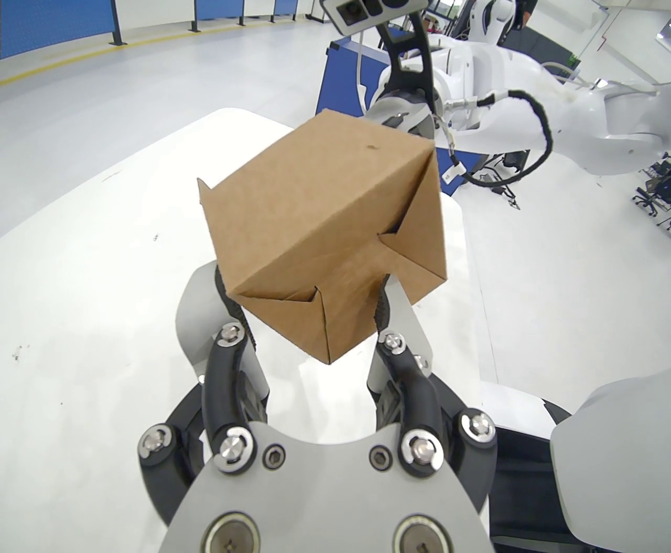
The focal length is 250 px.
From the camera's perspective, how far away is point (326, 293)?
111mm

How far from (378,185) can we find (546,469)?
0.832 metres

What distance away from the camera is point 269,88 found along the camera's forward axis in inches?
102.44

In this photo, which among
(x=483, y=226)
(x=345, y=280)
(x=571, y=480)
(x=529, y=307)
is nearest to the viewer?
(x=345, y=280)

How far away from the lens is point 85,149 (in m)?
1.364

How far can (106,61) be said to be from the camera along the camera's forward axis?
212.2 centimetres

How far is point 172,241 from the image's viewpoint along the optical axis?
1.032 feet

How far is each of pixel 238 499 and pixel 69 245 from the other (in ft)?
1.198

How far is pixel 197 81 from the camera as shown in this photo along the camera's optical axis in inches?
89.54

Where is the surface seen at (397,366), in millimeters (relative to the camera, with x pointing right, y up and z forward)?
(24, -27, 82)

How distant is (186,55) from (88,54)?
0.957m

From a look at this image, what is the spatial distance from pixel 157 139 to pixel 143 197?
1719 mm

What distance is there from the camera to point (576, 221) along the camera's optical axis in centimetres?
268.4

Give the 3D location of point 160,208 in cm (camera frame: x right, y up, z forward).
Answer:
(-22.8, 10.3, 33.9)

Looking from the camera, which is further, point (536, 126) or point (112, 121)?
point (112, 121)

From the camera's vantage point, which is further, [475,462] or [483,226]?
[483,226]

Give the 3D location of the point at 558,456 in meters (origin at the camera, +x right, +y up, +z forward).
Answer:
(0.303, -0.226, 0.297)

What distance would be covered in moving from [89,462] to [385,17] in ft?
1.247

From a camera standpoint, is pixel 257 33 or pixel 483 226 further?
pixel 257 33

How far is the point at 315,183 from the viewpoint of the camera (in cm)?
9.6

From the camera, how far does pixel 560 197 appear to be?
298.5 centimetres

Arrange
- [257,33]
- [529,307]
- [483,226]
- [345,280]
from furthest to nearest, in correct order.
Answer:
[257,33], [483,226], [529,307], [345,280]

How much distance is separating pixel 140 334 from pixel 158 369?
0.140 feet
